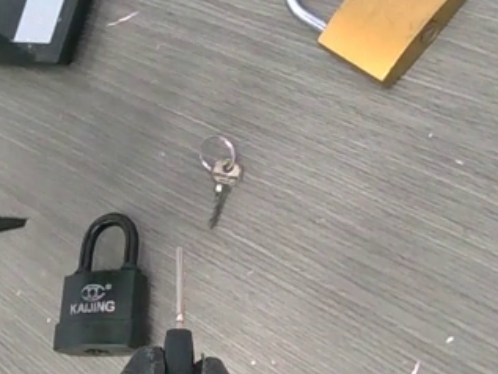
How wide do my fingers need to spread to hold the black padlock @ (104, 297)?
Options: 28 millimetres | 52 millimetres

52 millimetres

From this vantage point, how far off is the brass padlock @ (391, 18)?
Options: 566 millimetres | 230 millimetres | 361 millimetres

361 millimetres

